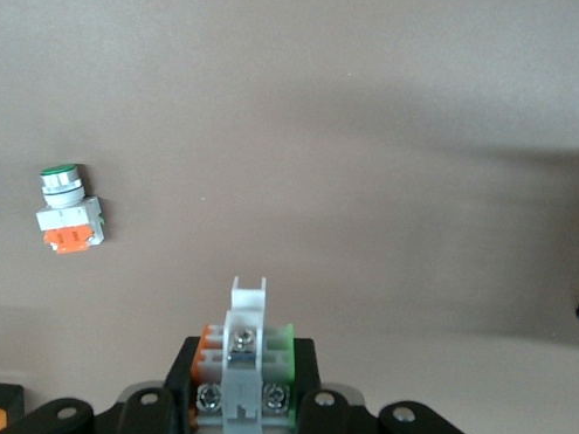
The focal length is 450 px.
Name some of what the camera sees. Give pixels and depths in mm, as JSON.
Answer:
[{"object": "contact block", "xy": [245, 350], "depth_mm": 129}]

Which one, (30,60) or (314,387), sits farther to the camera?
(30,60)

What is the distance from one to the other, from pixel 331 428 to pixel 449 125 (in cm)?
30.3

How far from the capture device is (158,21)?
12.50 inches

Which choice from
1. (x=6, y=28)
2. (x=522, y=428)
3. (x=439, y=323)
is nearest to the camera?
(x=6, y=28)

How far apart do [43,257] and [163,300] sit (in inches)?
4.09

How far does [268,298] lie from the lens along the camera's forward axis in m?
0.40

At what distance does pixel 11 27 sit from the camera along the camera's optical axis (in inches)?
12.24

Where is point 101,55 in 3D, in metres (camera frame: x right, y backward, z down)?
(-0.137, -0.322, -0.117)

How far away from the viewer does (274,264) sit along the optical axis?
385 mm

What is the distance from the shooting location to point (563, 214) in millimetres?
390

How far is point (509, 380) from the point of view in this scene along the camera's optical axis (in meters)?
0.44

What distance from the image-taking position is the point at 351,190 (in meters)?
0.37

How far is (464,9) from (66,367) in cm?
44.4

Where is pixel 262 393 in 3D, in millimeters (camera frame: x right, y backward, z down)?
(-8, -130, 50)

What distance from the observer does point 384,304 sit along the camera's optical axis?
0.41 metres

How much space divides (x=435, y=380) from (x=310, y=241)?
0.623 feet

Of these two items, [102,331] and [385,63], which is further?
[102,331]
